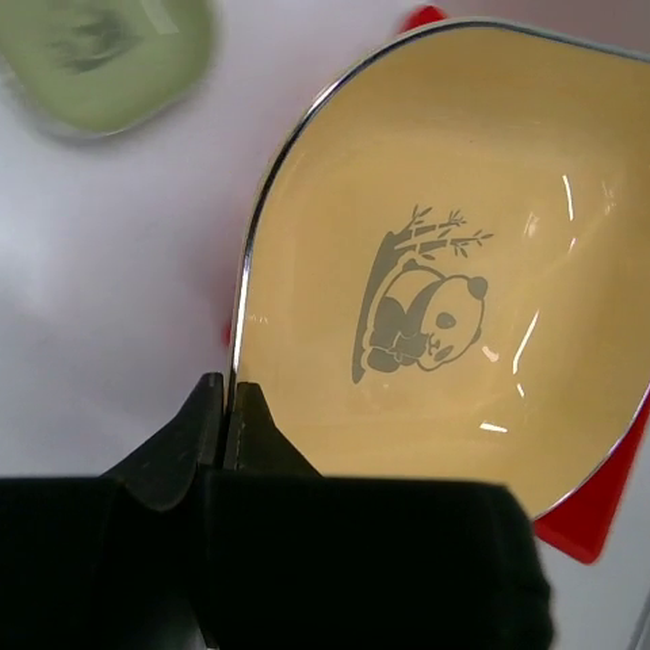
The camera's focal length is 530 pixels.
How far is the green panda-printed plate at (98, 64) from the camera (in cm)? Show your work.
True size ~ 12.8 cm
Edges: (3, 67), (206, 67)
Size in pixels = 206 - 3 = 203 px
Distance from the camera = focal length * true size / size in pixels = 530 * 12.8 / 203 = 33.4 cm
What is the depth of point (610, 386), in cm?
18.1
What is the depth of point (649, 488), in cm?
67.0
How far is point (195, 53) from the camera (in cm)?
35.1
